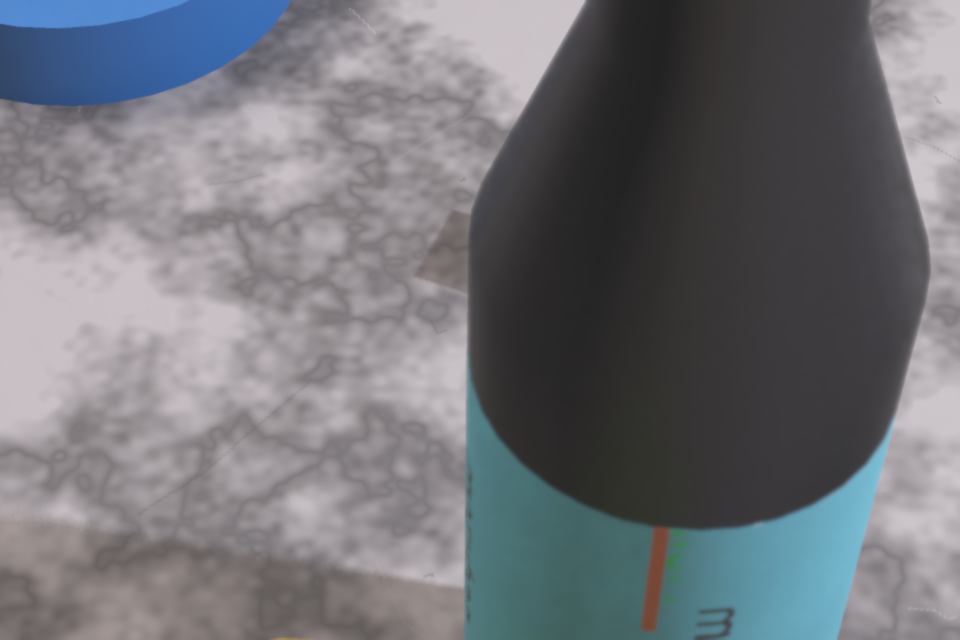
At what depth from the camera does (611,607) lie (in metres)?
0.286

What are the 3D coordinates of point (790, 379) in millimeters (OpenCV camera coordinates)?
(37, 7, 250)

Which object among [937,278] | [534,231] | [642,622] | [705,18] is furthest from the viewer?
[937,278]

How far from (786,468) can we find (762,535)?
0.046 feet

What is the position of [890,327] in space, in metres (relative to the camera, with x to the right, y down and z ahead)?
(0.051, 0.001, 0.257)

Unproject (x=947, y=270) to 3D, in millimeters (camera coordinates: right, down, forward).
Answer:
(102, -11, 454)

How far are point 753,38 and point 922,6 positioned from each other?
11.84 inches

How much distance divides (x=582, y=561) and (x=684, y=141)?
7.1 centimetres

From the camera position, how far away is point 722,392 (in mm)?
250

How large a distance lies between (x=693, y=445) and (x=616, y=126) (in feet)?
0.140

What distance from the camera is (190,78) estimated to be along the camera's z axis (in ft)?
1.605

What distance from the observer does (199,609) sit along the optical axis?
39.6 cm

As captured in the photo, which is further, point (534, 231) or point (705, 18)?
point (534, 231)

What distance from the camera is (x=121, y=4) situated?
18.56 inches

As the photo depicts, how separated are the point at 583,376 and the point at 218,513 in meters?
0.172

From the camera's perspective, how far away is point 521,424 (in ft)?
0.884

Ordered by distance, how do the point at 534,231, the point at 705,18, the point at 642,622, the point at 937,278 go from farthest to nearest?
the point at 937,278 → the point at 642,622 → the point at 534,231 → the point at 705,18

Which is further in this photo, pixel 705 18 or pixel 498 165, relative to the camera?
pixel 498 165

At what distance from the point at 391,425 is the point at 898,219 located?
0.188 m

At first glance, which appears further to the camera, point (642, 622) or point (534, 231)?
point (642, 622)

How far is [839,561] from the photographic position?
11.52 inches

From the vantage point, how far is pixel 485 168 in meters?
0.473

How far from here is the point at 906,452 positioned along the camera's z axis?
0.422 meters
